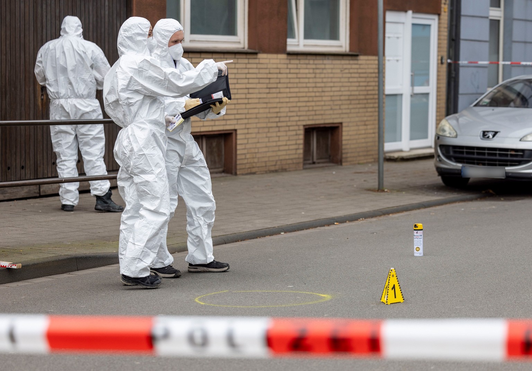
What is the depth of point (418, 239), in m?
7.312
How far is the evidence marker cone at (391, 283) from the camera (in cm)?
559.4
